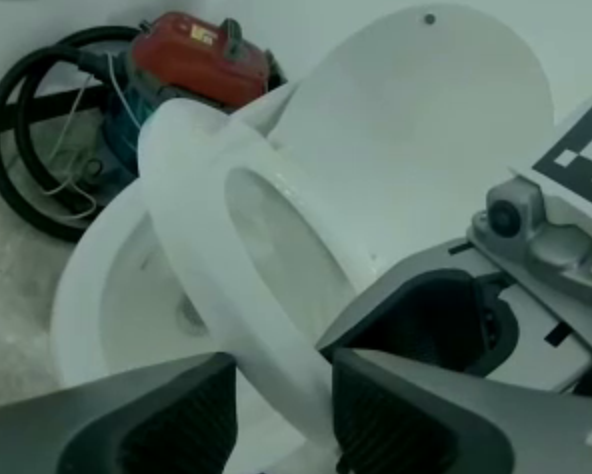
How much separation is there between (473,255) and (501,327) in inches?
1.85

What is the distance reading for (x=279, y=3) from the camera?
0.68 metres

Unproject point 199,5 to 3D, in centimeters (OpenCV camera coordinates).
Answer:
(-28.5, -67.7, 71.2)

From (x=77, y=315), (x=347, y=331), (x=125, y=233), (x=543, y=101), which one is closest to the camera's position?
(x=347, y=331)

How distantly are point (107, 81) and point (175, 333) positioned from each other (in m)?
0.52

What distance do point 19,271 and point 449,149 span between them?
81.5 cm

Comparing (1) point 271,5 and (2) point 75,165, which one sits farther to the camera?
(1) point 271,5

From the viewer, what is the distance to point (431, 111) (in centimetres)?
39.8

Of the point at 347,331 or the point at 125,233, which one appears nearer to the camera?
the point at 347,331

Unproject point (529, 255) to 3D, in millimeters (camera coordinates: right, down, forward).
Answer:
(106, 10, 119)

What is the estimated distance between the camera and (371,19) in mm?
623

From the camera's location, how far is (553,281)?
10.8 cm

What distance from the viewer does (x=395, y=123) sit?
41.7 centimetres

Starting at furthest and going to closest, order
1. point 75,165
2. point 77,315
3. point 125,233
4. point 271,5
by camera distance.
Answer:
point 271,5
point 75,165
point 125,233
point 77,315

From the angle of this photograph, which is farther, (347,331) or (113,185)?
(113,185)

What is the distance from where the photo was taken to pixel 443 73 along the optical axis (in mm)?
372

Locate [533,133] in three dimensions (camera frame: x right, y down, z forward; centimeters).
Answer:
(34.7, -14.4, 36.0)

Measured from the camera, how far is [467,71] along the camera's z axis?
1.186 feet

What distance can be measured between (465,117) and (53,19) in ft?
2.60

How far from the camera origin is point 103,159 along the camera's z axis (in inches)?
23.89

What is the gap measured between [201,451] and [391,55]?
0.47m

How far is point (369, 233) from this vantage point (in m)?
0.48

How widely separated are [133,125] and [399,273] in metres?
0.61
